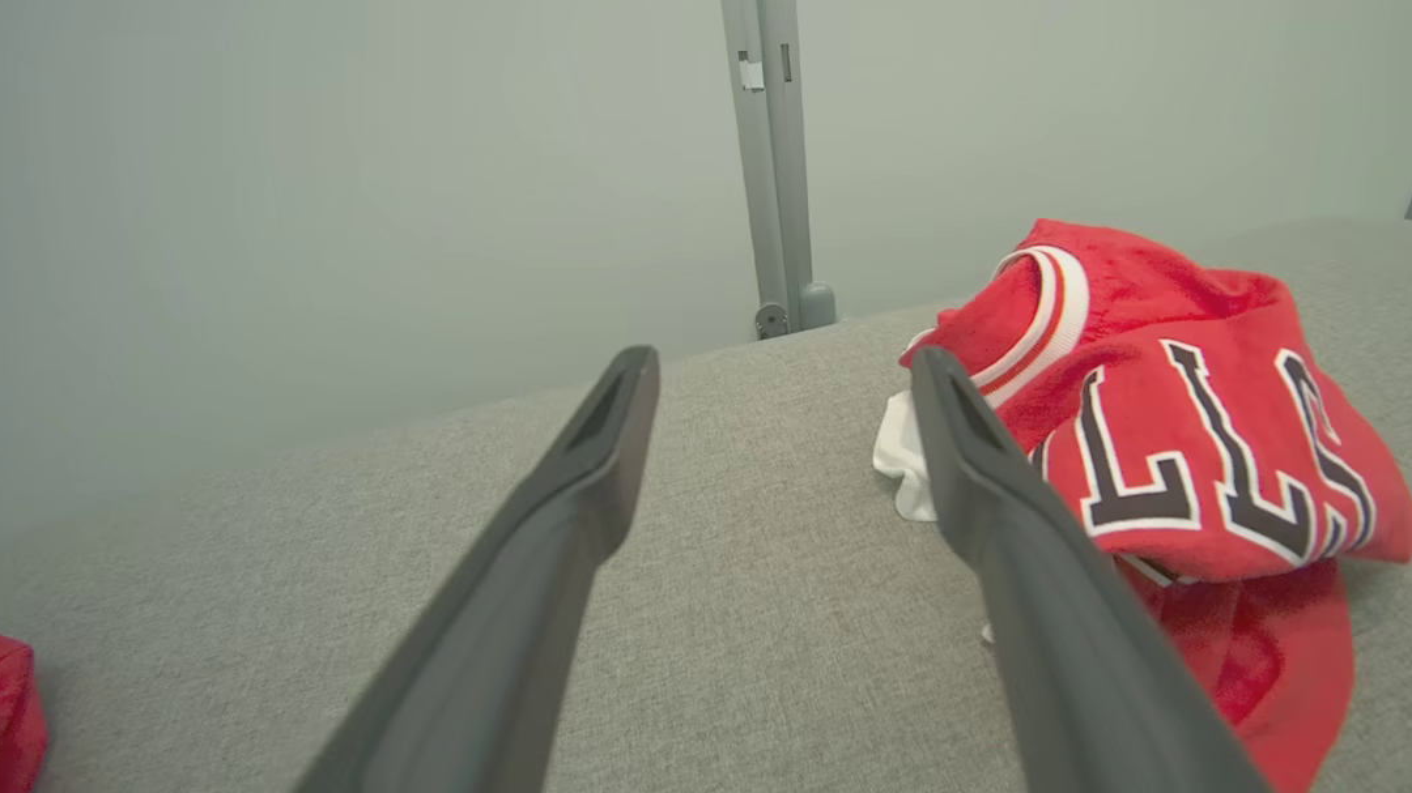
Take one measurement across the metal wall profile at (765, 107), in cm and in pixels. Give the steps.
Real span: about 6.9 cm
Edge pixels: (735, 111), (801, 103)
Span in the image = sqrt((801 - 735)^2 + (111 - 103)^2) = 66 px
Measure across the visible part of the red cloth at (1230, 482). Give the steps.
Real span: about 15.4 cm
Edge pixels: (1023, 242), (1347, 618)
Span in the image = sqrt((1347 - 1023)^2 + (618 - 242)^2) = 496 px
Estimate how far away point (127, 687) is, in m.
0.228
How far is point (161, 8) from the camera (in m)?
0.466
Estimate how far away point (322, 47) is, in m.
0.508
